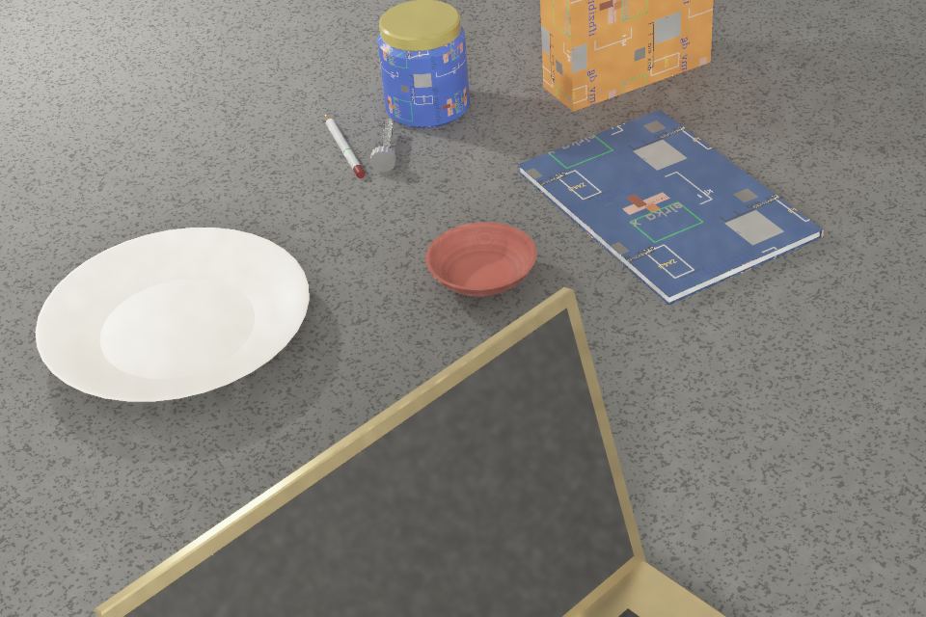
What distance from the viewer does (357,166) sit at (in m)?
1.407

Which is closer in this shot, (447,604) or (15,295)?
(447,604)

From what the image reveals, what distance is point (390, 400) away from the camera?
1167mm

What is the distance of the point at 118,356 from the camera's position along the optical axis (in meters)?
1.224

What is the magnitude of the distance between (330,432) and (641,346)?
0.843ft

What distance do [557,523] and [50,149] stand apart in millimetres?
766

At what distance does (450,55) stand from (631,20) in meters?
0.178

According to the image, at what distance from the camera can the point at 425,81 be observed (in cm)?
142.6

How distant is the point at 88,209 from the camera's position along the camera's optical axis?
4.582 ft

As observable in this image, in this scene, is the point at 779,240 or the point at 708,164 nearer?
the point at 779,240

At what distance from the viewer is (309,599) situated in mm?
829

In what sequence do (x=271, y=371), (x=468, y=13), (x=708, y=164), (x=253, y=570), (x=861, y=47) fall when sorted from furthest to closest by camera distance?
(x=468, y=13) → (x=861, y=47) → (x=708, y=164) → (x=271, y=371) → (x=253, y=570)

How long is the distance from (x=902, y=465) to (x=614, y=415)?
21.1 centimetres

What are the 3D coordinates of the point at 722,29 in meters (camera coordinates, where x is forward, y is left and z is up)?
(1.576, -0.272, 0.293)

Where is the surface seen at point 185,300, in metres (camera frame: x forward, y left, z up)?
(1.275, 0.235, 0.007)

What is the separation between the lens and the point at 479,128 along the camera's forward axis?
1459 millimetres

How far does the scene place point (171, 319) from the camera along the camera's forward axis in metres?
1.256
